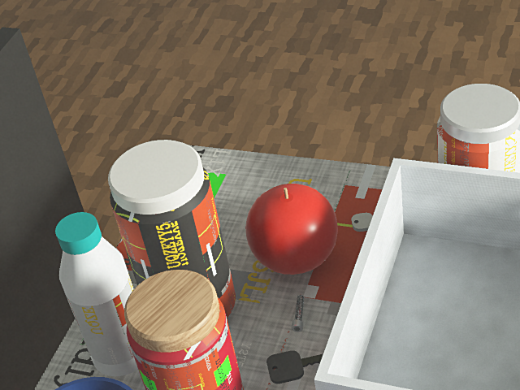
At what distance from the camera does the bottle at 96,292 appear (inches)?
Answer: ~27.4 inches.
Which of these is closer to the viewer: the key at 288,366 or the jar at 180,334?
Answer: The jar.
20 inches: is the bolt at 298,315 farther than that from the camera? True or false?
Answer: True.
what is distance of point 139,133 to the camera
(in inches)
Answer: ~94.6 inches.
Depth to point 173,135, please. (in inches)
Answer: ~93.6 inches.
